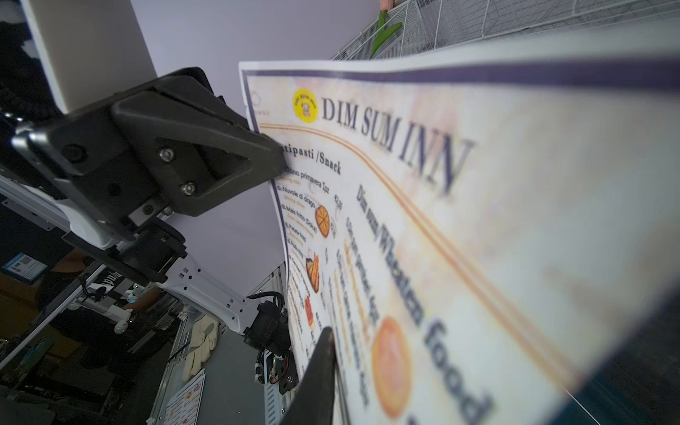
Input: Which way should you move, and how far in each direction, so you point directly at the DIM SUM INN menu?
Output: 2.4 centimeters right and 7.1 centimeters up, roughly.
